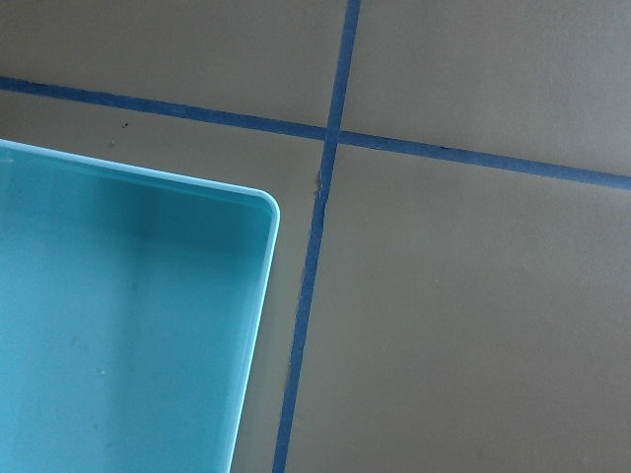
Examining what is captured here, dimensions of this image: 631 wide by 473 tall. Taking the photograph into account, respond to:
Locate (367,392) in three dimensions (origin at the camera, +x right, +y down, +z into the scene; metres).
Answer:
(0.041, 0.127, 0.368)

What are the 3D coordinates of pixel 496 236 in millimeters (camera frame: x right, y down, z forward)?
(143, 2, 363)

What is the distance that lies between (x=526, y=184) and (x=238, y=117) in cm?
23.4

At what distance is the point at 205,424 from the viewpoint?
1.199 ft

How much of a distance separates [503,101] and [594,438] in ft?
0.927

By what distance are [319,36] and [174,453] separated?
1.150 ft

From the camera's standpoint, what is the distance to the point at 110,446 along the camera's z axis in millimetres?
365

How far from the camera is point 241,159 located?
0.358 m

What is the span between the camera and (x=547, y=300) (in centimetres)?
36.5

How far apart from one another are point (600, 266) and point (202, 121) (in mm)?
337

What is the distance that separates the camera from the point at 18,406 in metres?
0.363

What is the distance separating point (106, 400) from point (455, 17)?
40.9 cm

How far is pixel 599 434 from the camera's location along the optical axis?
14.59 inches

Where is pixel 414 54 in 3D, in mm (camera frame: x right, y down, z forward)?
(76, -141, 356)

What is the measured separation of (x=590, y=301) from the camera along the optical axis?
0.366 metres

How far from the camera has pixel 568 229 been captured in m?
0.363

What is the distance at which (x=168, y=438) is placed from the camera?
365 millimetres

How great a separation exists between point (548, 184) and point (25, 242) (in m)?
0.416
